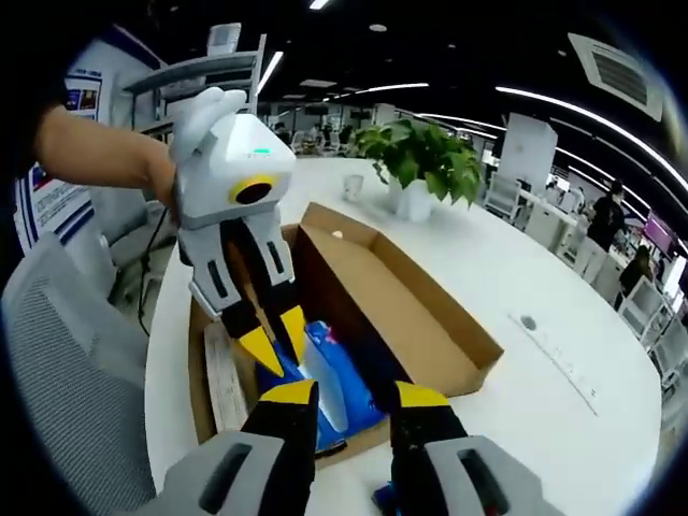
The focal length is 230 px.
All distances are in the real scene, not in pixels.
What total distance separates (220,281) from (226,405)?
95 mm

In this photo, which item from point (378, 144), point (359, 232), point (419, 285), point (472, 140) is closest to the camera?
point (419, 285)

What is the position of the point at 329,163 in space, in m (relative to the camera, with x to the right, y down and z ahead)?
(-0.160, -0.729, 1.334)

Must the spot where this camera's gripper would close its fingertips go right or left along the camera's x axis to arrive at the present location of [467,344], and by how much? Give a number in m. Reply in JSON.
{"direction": "right", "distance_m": 0.133}

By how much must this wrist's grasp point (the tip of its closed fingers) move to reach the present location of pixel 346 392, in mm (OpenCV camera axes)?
(-17, 39, 42)

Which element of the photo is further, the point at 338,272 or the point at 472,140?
the point at 472,140

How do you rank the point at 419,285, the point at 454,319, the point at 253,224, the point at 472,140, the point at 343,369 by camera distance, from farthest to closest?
the point at 472,140 → the point at 419,285 → the point at 454,319 → the point at 343,369 → the point at 253,224

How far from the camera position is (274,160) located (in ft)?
0.348

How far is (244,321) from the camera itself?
146mm

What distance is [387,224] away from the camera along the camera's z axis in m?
0.592

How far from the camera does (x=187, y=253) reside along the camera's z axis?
121 mm

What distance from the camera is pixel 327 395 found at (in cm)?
16.2

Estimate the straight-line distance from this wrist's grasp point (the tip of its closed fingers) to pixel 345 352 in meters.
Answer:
0.084

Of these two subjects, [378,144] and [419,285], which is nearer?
[419,285]

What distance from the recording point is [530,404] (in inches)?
7.95

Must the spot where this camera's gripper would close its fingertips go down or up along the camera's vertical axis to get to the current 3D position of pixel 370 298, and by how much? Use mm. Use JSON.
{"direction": "up", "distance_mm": 33}

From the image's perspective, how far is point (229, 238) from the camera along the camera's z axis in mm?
161

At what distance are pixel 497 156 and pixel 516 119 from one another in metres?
1.135

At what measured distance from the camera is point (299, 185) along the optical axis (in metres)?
0.834

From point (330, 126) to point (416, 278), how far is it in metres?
6.059

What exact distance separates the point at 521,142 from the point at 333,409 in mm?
5820

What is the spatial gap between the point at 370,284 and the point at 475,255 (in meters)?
0.384

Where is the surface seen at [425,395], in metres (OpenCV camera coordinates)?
(0.030, 0.051, 0.085)

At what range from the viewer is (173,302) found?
0.921ft

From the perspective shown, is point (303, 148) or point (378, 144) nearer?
point (378, 144)

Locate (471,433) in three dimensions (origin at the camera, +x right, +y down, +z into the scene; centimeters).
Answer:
(12.9, 17.3, 18.2)

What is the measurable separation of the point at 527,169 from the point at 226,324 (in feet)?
18.580
